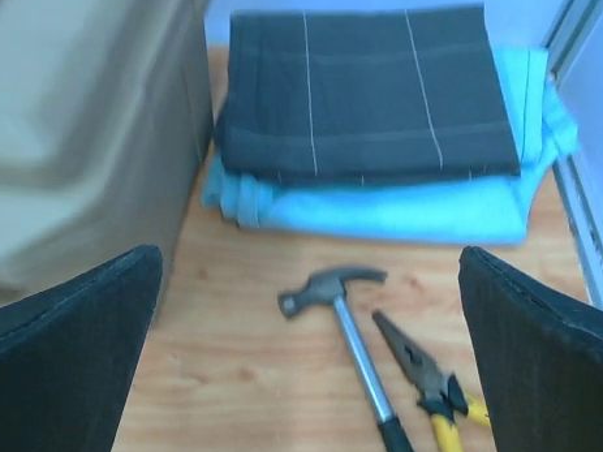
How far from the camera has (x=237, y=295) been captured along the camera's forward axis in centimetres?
38.4

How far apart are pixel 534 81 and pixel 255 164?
0.267m

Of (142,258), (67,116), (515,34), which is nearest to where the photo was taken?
(142,258)

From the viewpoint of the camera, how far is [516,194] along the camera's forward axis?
1.322 ft

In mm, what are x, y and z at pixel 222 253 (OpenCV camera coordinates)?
(-61, 21, 400)

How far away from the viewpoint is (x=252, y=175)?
38.6 centimetres

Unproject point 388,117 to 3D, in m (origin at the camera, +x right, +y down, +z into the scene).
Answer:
(0.072, -0.089, 0.407)

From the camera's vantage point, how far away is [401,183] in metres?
0.394

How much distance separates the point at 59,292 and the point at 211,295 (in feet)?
0.904

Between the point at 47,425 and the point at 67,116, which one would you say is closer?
the point at 47,425

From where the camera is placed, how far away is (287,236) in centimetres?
40.9

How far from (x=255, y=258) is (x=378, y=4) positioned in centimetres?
29.6

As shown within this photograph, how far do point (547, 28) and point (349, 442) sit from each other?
1.484 feet

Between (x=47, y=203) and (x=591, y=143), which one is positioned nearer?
(x=47, y=203)

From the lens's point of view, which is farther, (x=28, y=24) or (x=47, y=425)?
(x=28, y=24)

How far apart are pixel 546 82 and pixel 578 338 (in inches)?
17.32

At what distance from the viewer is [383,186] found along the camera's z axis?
1.302 feet

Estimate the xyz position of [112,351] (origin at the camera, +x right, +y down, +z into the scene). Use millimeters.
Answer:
(-44, 29, 123)

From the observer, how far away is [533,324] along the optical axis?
9.6 centimetres

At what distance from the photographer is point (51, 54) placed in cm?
21.1

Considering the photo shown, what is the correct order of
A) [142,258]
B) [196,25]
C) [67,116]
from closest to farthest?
[142,258], [67,116], [196,25]

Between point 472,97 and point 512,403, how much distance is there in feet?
1.151

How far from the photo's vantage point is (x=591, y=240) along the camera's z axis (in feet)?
1.370
